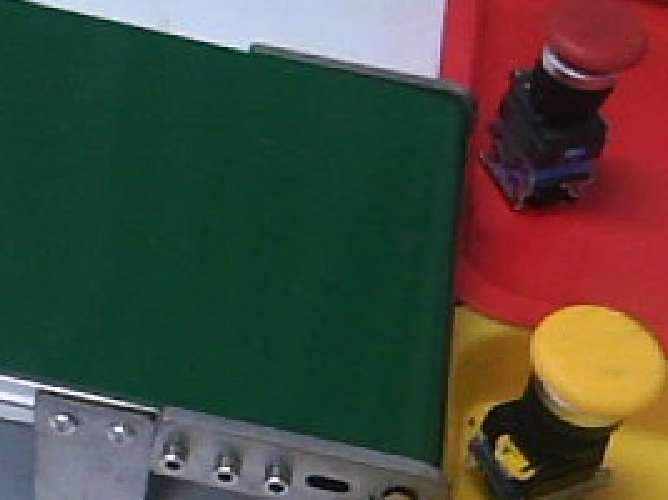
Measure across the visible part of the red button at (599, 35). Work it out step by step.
Actual size ≈ 3.4 cm
Opposite edges: (546, 35), (644, 35)
Size in the image = 644 - 546 = 98 px
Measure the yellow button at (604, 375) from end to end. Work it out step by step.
Actual size ≈ 3.6 cm
Opposite edges: (573, 307), (623, 416)
Size in the image = sqrt((623 - 573)^2 + (416 - 307)^2) = 120 px
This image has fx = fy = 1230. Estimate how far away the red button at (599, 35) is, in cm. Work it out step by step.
Depth = focal length * actual size / size in the image = 1230 * 3.4 / 98 = 42.7 cm
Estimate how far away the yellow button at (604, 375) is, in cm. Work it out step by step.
Depth = focal length * actual size / size in the image = 1230 * 3.6 / 120 = 36.9 cm
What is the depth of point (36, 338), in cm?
33.6
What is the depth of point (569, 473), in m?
0.369
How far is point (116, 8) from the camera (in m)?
0.527
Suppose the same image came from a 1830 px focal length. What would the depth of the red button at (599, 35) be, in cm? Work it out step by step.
Depth = focal length * actual size / size in the image = 1830 * 3.4 / 98 = 63.5 cm
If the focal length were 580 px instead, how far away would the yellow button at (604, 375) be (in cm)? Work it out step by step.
Depth = focal length * actual size / size in the image = 580 * 3.6 / 120 = 17.4 cm
